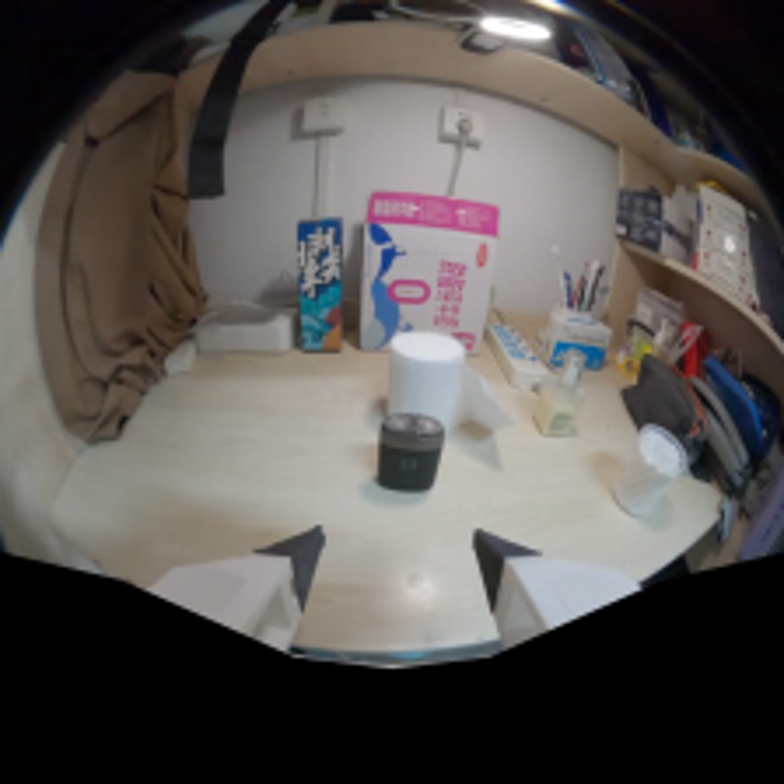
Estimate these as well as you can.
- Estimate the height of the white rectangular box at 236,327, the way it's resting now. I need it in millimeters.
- about 65 mm
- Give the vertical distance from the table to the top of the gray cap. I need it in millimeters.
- about 81 mm
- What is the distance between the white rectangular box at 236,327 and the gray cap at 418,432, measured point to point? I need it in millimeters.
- about 418 mm
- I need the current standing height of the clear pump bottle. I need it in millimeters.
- about 106 mm
